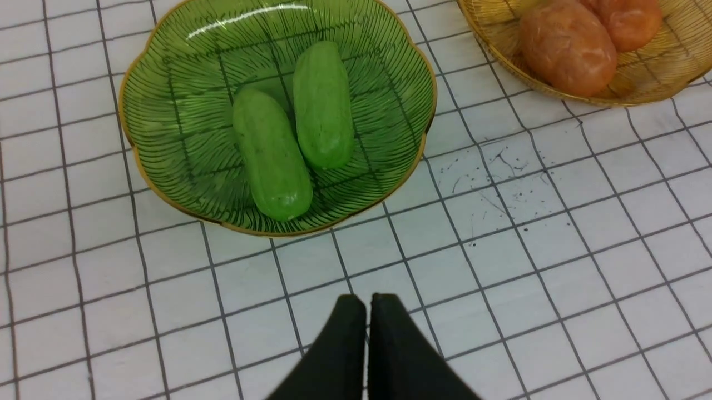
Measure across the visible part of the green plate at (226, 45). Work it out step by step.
Physical size: about 24.1 cm
Opposite edges: (120, 118), (432, 118)
Size in the image = 432 - 120 = 312 px
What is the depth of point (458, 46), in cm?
47.7
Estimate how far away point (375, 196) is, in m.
0.388
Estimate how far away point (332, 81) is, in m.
0.395
